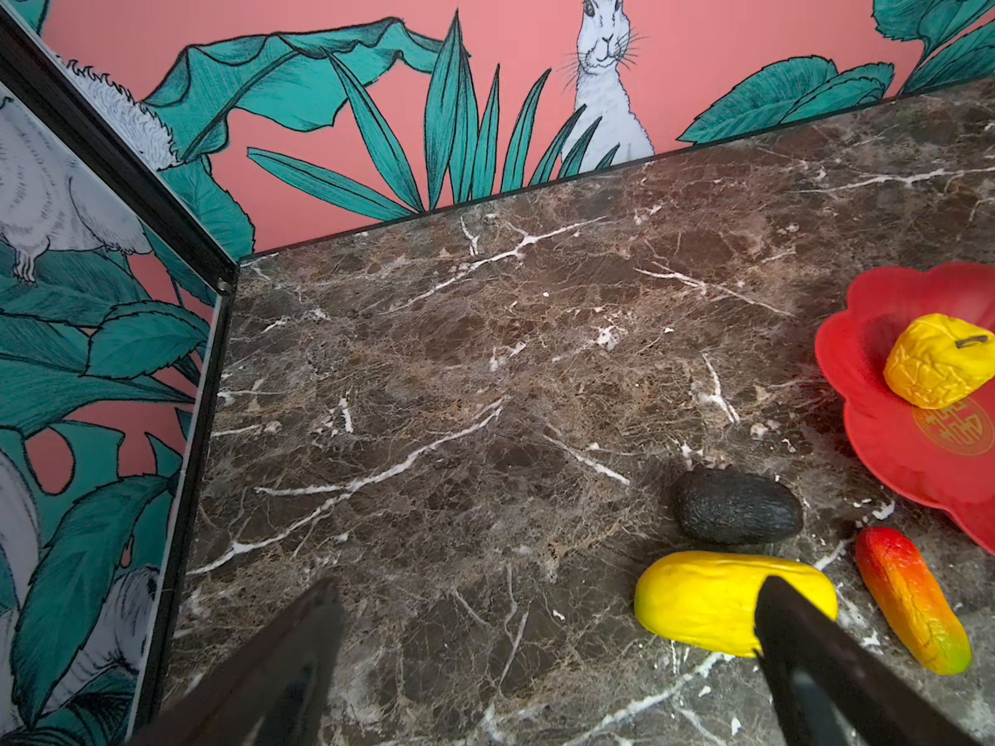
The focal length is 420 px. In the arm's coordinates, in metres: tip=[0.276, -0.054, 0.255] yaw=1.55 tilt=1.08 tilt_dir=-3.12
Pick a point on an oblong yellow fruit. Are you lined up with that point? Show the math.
Oblong yellow fruit: pixel (697, 589)
Spot straight below the gripper: (575, 652)
Error right in the picture: about 0.080 m
Error up in the picture: about 0.029 m
Picture right, in the arm's axes = (cos(yaw), sin(yaw)) = (cos(1.55), sin(1.55)) = (0.021, 1.000)
Picture up, in the arm's axes = (-sin(yaw), cos(yaw)) = (-1.000, 0.021)
Move = error right * picture right + error up * picture up = 0.080 * (0.021, 1.000) + 0.029 * (-1.000, 0.021) = (-0.027, 0.081) m
New position = tip + move = (0.276, -0.054) + (-0.027, 0.081) = (0.249, 0.027) m
Length of the move = sqrt((-0.027)^2 + 0.081^2) = 0.085 m
Lined up (within 0.02 m)? 0.085 >= 0.02, so no
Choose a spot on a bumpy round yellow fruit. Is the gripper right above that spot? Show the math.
Bumpy round yellow fruit: pixel (946, 359)
Spot straight below the gripper: (575, 652)
Error right in the picture: about 0.290 m
Error up in the picture: about 0.166 m
Picture right, in the arm's axes = (cos(yaw), sin(yaw)) = (cos(1.55), sin(1.55)) = (0.021, 1.000)
Picture up, in the arm's axes = (-sin(yaw), cos(yaw)) = (-1.000, 0.021)
Move = error right * picture right + error up * picture up = 0.290 * (0.021, 1.000) + 0.166 * (-1.000, 0.021) = (-0.160, 0.293) m
New position = tip + move = (0.276, -0.054) + (-0.160, 0.293) = (0.116, 0.239) m
Length of the move = sqrt((-0.160)^2 + 0.293^2) = 0.334 m
Lined up (within 0.02 m)? 0.334 >= 0.02, so no
